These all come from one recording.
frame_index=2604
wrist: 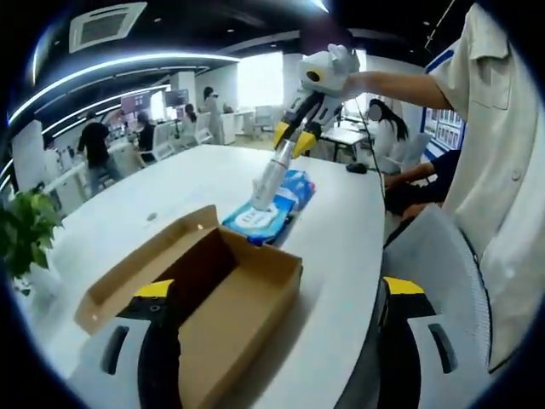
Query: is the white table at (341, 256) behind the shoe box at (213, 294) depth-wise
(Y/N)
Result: Y
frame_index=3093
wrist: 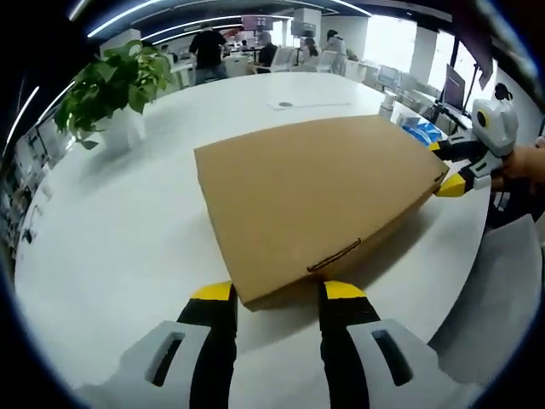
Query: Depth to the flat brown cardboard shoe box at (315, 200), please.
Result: 0.12 m
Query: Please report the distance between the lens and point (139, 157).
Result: 0.32 m
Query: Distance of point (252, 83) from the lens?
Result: 0.68 m
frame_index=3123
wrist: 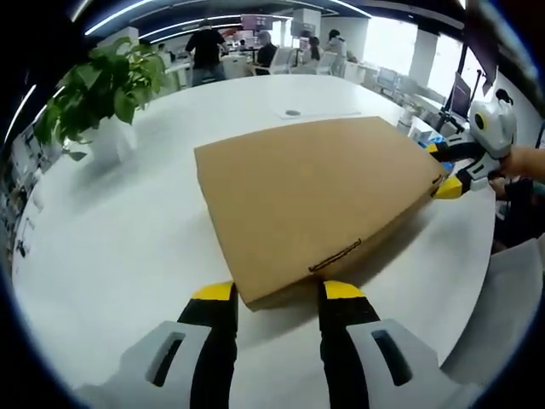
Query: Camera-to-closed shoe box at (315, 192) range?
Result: 0.13 m
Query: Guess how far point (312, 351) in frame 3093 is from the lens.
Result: 0.12 m
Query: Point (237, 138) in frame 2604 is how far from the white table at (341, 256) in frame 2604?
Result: 4.79 m
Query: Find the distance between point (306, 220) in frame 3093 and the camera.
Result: 0.11 m
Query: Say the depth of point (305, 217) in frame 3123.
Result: 0.11 m
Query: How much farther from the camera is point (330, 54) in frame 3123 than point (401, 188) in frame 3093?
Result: 2.01 m
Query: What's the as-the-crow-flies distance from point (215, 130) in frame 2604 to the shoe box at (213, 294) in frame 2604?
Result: 3.73 m
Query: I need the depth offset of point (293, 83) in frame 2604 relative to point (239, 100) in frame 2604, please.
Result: -0.65 m
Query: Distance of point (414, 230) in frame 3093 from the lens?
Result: 0.21 m
